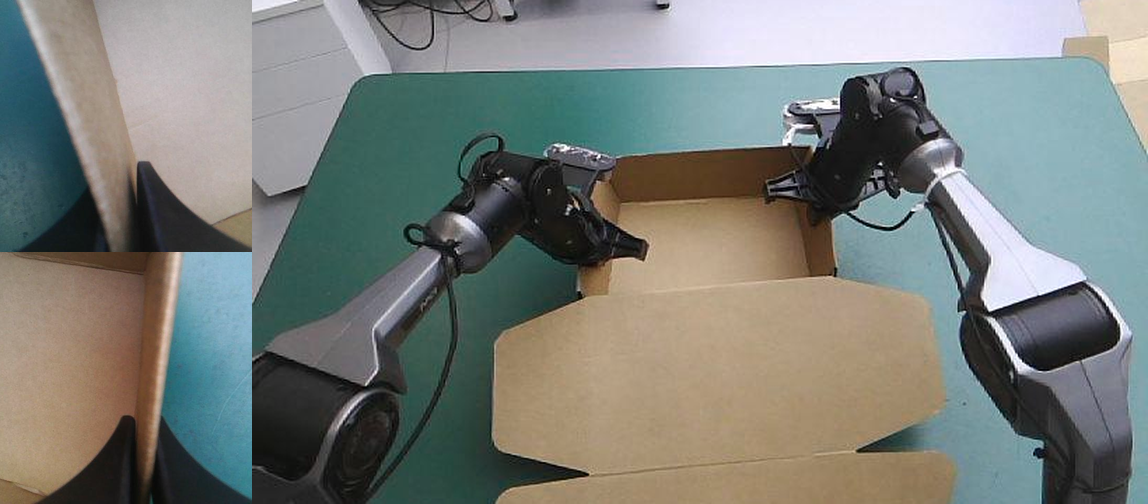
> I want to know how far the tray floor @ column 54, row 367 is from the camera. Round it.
The tray floor @ column 54, row 367 sits about 19 cm away.
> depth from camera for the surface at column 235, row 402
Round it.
Somewhere near 18 cm.
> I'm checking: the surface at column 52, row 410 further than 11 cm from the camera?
yes
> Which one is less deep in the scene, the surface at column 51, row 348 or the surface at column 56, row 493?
That would be the surface at column 56, row 493.
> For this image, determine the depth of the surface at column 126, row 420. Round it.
Looks like 11 cm.
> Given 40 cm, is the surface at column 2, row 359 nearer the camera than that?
yes
